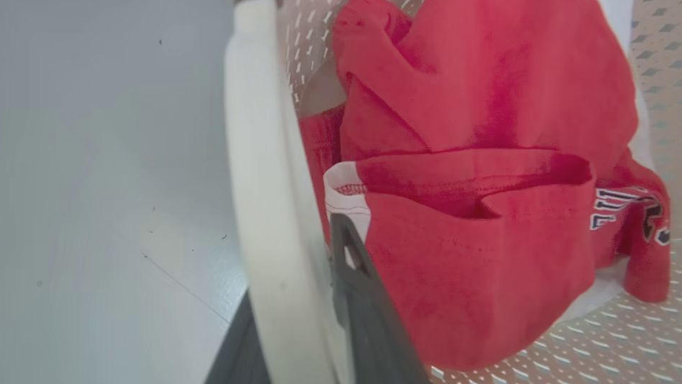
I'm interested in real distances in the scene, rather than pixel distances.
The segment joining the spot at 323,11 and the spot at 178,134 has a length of 11.6 cm.
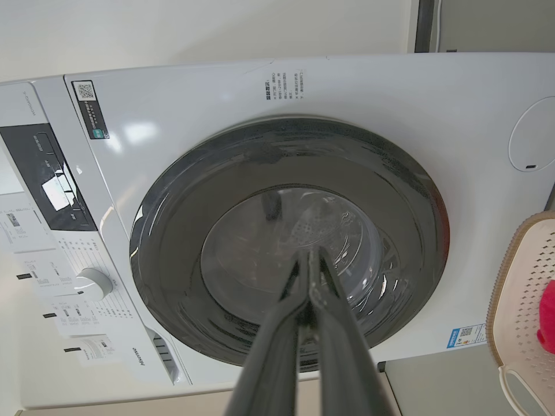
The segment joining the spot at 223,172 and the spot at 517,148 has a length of 39.5 cm.
